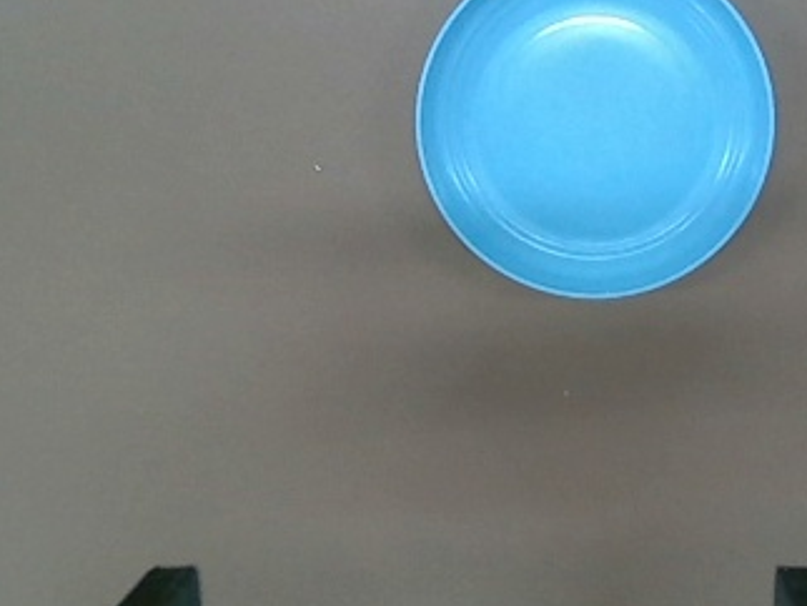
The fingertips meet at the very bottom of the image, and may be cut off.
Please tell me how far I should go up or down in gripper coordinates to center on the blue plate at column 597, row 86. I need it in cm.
up: 10.4cm

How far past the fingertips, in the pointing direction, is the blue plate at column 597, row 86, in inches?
15.6in

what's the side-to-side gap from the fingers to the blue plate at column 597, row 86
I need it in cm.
right: 3.6cm

